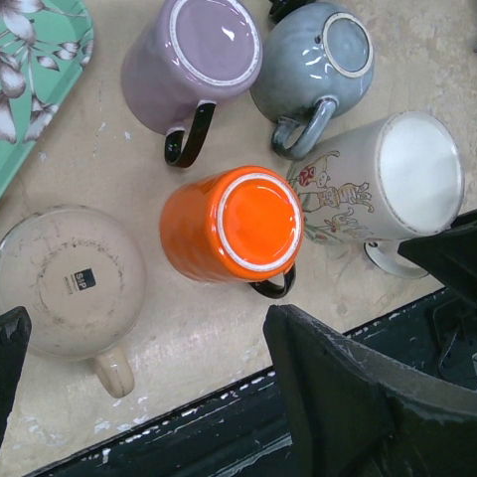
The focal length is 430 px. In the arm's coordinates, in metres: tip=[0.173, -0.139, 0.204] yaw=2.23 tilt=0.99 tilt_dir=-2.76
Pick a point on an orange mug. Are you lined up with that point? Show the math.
Orange mug: pixel (233, 224)
Spot straight below the gripper: (93, 302)
Error right in the image ≈ 0.095 m
Error up in the image ≈ 0.053 m
Image right, in the arm's axes = (cos(yaw), sin(yaw)) = (cos(2.23), sin(2.23)) = (-0.612, 0.790)
Image up, in the arm's axes = (-sin(yaw), cos(yaw)) = (-0.790, -0.612)
Move = error right × image right + error up × image up = 0.095 × (-0.612, 0.790) + 0.053 × (-0.790, -0.612) = (-0.100, 0.043) m
Goal = tip + move = (0.173, -0.139) + (-0.100, 0.043) = (0.073, -0.096) m
Distance to move = √((-0.100)² + 0.043²) = 0.109 m
Lined up (within 0.02 m)? 0.109 ≥ 0.02, so no
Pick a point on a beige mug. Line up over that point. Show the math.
Beige mug: pixel (66, 272)
Spot straight below the gripper: (93, 302)
Error right in the image ≈ -0.016 m
Error up in the image ≈ 0.016 m
Image right, in the arm's axes = (cos(yaw), sin(yaw)) = (cos(2.23), sin(2.23)) = (-0.612, 0.790)
Image up, in the arm's axes = (-sin(yaw), cos(yaw)) = (-0.790, -0.612)
Move = error right × image right + error up × image up = -0.016 × (-0.612, 0.790) + 0.016 × (-0.790, -0.612) = (-0.003, -0.022) m
Goal = tip + move = (0.173, -0.139) + (-0.003, -0.022) = (0.170, -0.161) m
Distance to move = √((-0.003)² + (-0.022)²) = 0.022 m
Lined up already (within 0.02 m)? 0.022 ≥ 0.02, so no
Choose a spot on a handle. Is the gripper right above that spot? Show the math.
Handle: pixel (180, 158)
Spot straight below the gripper: (93, 302)
Error right in the image ≈ 0.074 m
Error up in the image ≈ 0.108 m
Image right, in the arm's axes = (cos(yaw), sin(yaw)) = (cos(2.23), sin(2.23)) = (-0.612, 0.790)
Image up, in the arm's axes = (-sin(yaw), cos(yaw)) = (-0.790, -0.612)
Move = error right × image right + error up × image up = 0.074 × (-0.612, 0.790) + 0.108 × (-0.790, -0.612) = (-0.131, -0.008) m
Goal = tip + move = (0.173, -0.139) + (-0.131, -0.008) = (0.042, -0.147) m
Distance to move = √((-0.131)² + (-0.008)²) = 0.131 m
Lined up (within 0.02 m)? 0.131 ≥ 0.02, so no
